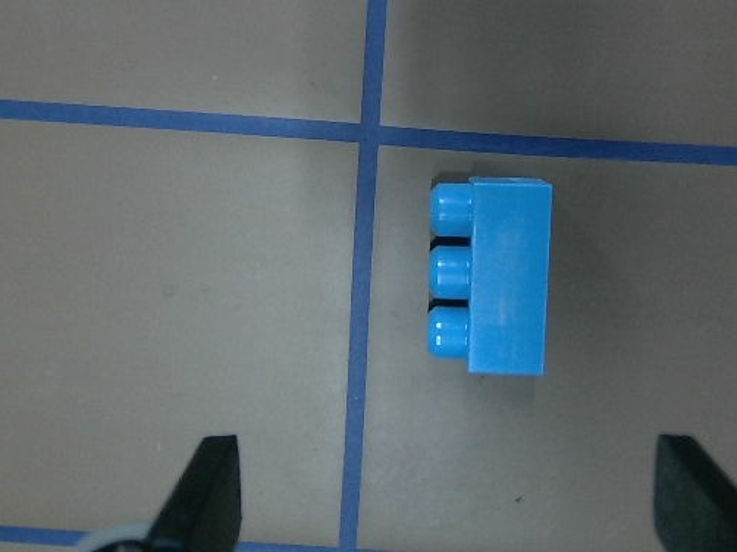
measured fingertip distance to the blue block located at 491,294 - 17.5 centimetres
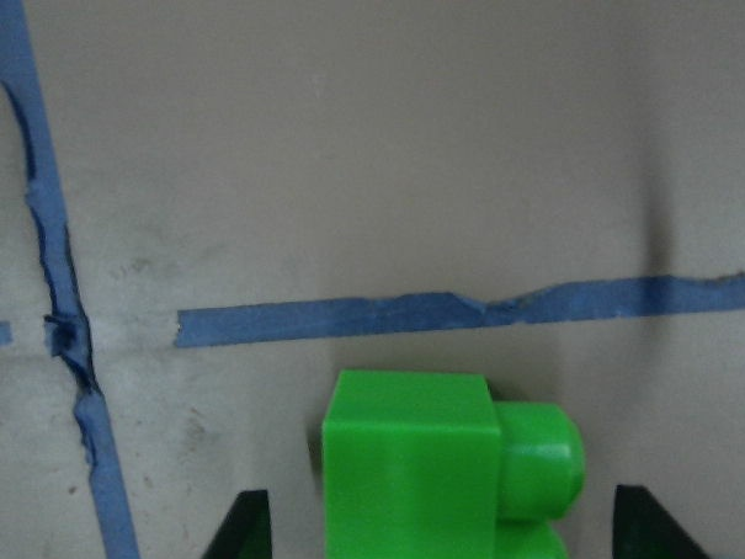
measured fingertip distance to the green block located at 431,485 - 4.3 centimetres
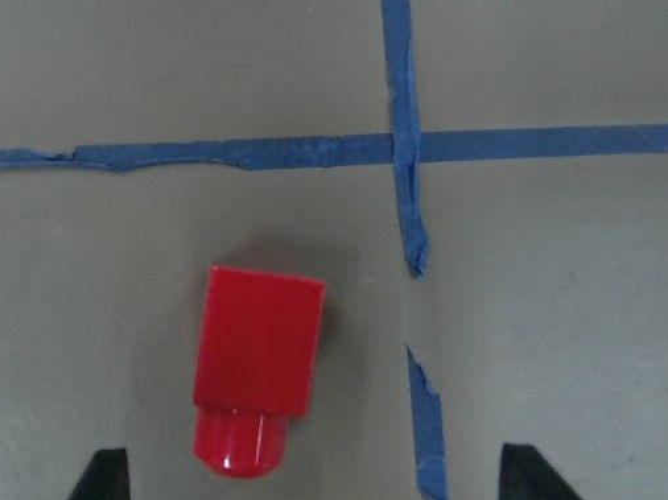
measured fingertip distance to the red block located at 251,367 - 2.9 centimetres
